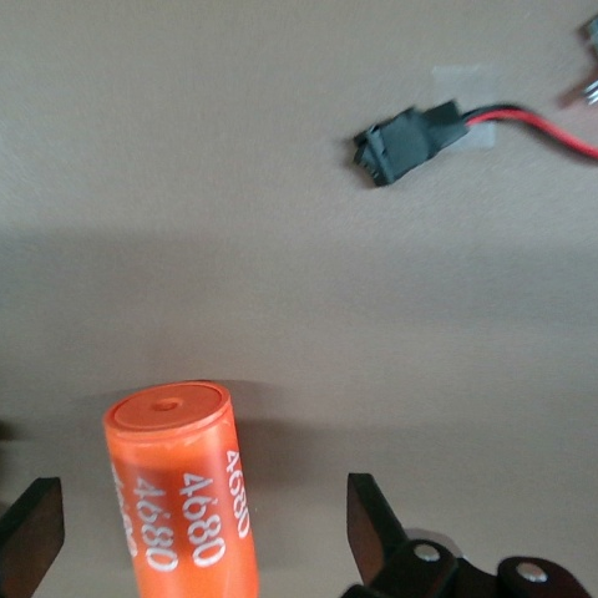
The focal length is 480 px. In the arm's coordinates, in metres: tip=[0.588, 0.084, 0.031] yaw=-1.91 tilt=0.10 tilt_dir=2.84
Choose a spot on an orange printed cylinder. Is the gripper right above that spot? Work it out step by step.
Orange printed cylinder: pixel (180, 485)
Spot straight below the gripper: (207, 486)
Error right in the picture ≈ -0.008 m
Error up in the picture ≈ 0.006 m
Picture right, in the arm's axes = (cos(yaw), sin(yaw)) = (cos(-1.91), sin(-1.91)) = (-0.333, -0.943)
Picture up, in the arm's axes = (-sin(yaw), cos(yaw)) = (0.943, -0.333)
Move = error right · picture right + error up · picture up = -0.008 · (-0.333, -0.943) + 0.006 · (0.943, -0.333) = (0.008, 0.006) m
New position = tip + move = (0.588, 0.084) + (0.008, 0.006) = (0.596, 0.090) m
Distance to move = √(0.008² + 0.006²) = 0.010 m
Lined up (within 0.02 m)? 0.010 < 0.02, so yes
